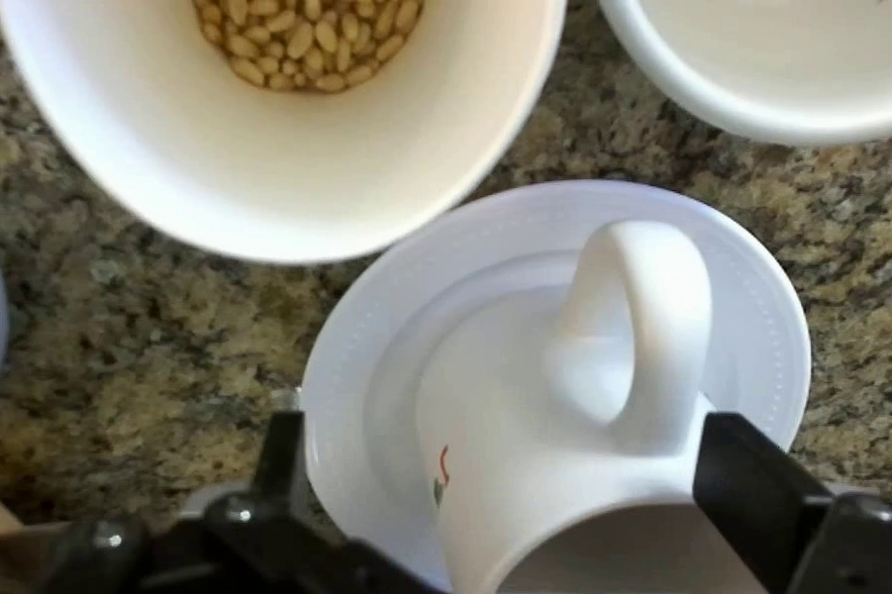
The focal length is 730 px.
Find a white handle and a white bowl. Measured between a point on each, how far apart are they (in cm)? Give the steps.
White handle: pixel (641, 265), depth ≈ 17.0 cm
White bowl: pixel (275, 176), depth ≈ 15.6 cm
Offset across the image ≈ 8.6 cm
Depth offset = 17.0 - 15.6 = 1.4 cm
Total distance = sqrt(offset across the image^2 + depth offset^2) = sqrt(8.6^2 + 1.4^2) = 8.7 cm
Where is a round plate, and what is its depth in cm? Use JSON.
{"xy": [500, 248], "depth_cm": 23.8}
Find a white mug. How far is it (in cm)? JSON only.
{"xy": [561, 409], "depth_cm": 19.6}
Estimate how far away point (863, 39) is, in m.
0.187
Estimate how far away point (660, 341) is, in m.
0.167
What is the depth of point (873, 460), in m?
0.300
